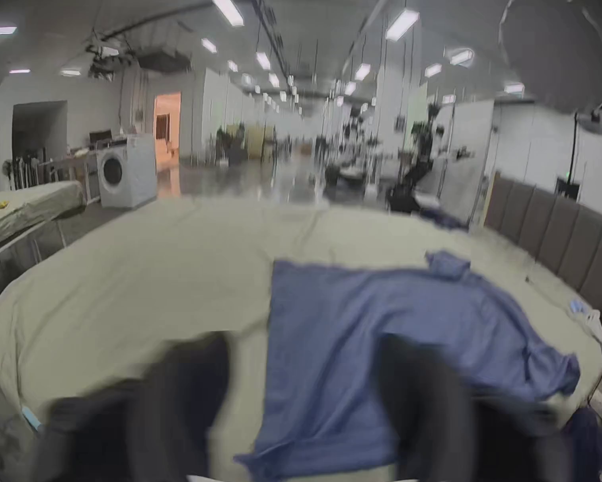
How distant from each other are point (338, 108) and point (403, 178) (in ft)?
18.348

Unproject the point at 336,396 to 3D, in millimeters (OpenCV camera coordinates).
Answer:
(48, 214, 261)

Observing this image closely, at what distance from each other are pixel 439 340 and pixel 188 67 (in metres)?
8.481

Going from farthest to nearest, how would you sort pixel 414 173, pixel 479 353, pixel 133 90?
pixel 133 90 → pixel 414 173 → pixel 479 353

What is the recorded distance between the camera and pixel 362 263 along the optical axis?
630 mm

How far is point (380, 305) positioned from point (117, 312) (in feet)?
1.761

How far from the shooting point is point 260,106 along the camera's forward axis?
22.091ft

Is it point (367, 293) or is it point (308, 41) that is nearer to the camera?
point (367, 293)

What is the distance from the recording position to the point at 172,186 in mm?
3642

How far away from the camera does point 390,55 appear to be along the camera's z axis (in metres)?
4.680

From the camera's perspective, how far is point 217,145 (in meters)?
6.421

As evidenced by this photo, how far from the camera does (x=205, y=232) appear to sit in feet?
2.343

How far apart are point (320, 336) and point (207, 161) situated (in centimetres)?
730.8

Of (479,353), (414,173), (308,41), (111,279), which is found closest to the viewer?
(479,353)

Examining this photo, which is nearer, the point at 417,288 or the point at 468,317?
the point at 468,317

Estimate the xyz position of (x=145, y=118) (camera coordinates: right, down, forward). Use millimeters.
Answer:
(-5155, -4013, 5597)

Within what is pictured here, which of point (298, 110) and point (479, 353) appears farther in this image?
point (298, 110)

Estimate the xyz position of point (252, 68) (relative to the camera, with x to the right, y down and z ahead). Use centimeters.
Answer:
(-164.6, -577.9, 602.4)

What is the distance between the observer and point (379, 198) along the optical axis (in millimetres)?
3762

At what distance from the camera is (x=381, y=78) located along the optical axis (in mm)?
5099

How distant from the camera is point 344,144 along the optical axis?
4.078 metres

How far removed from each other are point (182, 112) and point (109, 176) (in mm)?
5232

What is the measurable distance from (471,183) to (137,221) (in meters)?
3.496
